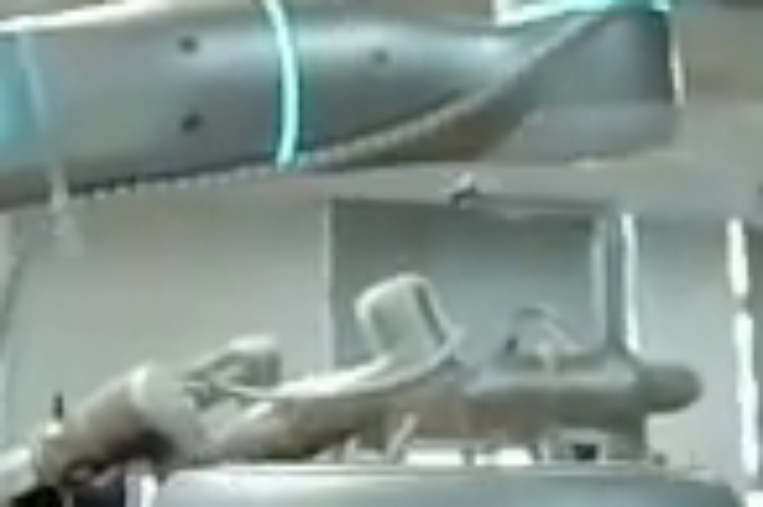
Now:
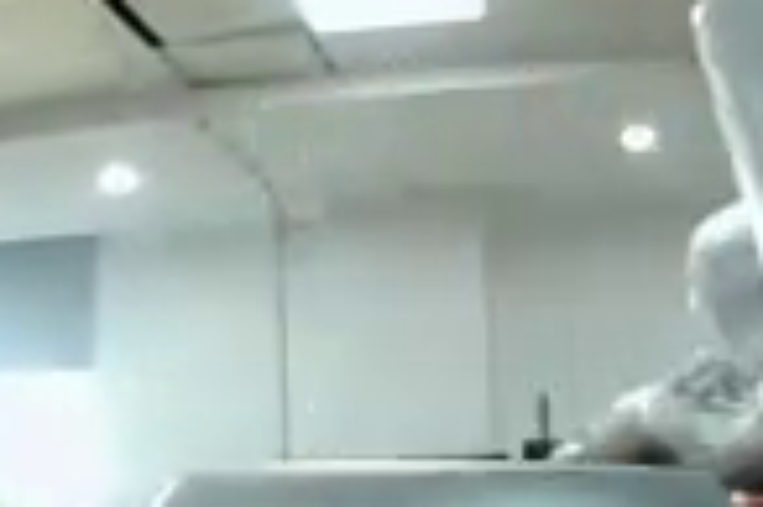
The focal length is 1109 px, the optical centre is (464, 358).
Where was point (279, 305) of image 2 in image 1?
out of view
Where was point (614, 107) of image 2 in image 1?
hidden
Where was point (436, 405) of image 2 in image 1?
out of view
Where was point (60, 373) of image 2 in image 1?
out of view
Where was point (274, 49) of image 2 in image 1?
out of view
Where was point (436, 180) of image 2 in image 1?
out of view
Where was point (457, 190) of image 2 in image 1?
out of view
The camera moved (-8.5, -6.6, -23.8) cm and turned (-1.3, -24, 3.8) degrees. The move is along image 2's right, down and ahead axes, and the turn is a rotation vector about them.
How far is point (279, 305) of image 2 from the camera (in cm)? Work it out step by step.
Match in image 1: out of view, so can't triangulate
Depth ~ 505.0 cm
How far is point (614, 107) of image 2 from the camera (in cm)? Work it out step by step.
Match in image 1: hidden, so can't triangulate
Depth ~ 431.0 cm
